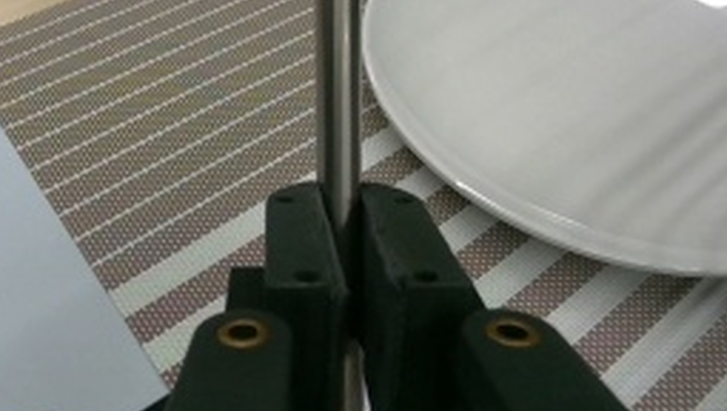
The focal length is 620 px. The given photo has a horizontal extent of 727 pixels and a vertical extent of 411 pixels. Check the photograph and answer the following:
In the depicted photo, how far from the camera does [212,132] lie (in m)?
0.237

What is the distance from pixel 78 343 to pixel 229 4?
172 millimetres

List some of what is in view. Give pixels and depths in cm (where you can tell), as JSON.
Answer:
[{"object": "small white plate", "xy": [614, 78], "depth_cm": 26.8}, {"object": "long metal table knife", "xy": [337, 9]}]

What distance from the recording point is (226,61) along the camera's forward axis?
0.857 ft

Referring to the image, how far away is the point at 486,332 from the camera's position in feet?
0.243

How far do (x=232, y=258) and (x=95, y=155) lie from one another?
0.071 meters

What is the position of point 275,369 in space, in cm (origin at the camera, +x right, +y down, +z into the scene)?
(-0.9, 1.7, 6.4)

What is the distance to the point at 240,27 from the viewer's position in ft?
0.900

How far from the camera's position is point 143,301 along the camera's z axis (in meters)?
0.193

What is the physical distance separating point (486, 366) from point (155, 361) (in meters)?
0.140

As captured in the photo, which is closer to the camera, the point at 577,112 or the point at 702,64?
the point at 577,112

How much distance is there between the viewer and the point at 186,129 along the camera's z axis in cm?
23.6

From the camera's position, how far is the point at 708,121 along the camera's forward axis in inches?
10.16

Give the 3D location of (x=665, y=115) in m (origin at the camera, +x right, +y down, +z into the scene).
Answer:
(0.118, -0.036, 0.258)

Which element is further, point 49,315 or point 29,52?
point 29,52

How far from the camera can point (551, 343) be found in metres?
0.072

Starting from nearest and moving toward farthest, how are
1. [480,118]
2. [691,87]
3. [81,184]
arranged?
1. [81,184]
2. [480,118]
3. [691,87]

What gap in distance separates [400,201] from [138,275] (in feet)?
0.409
